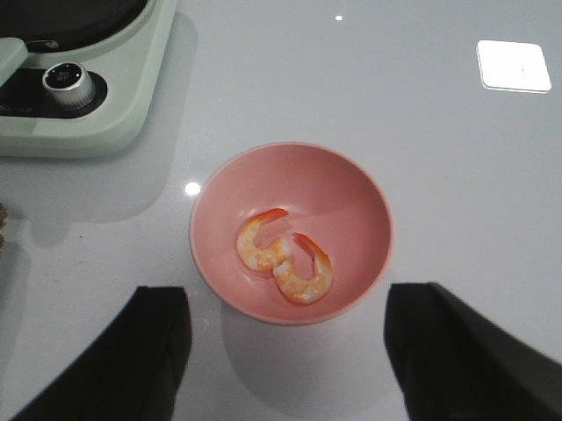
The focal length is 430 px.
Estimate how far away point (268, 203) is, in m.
0.345
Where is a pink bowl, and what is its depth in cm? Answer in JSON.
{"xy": [336, 205], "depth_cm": 33.4}
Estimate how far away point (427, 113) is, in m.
0.413
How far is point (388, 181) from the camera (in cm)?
37.5
